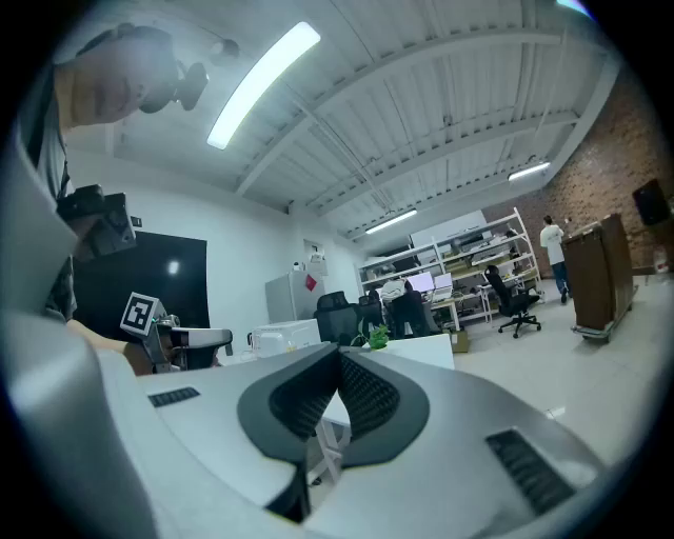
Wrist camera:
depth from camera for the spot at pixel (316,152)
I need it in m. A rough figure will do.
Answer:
1.8
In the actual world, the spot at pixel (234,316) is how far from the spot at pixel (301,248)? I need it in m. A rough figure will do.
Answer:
1.3
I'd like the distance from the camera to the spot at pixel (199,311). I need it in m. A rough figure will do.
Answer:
0.9
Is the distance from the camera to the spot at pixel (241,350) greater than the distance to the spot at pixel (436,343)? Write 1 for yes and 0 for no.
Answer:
1
